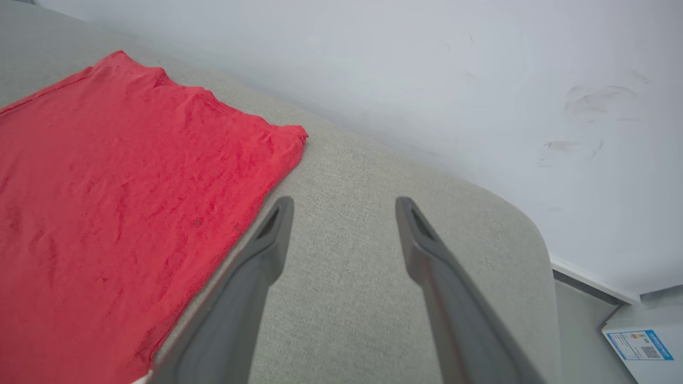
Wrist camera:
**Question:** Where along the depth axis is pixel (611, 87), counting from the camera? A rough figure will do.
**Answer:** around 356 millimeters

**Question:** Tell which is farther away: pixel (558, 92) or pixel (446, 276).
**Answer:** pixel (558, 92)

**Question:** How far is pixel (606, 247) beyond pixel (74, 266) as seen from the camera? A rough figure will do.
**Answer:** around 357 millimeters

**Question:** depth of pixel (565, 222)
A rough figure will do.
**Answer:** around 565 millimeters

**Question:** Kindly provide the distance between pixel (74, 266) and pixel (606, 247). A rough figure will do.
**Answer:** around 922 millimeters

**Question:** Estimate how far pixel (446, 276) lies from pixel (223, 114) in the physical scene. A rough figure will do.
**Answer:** around 355 millimeters

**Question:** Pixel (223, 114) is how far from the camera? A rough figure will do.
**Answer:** around 347 millimeters

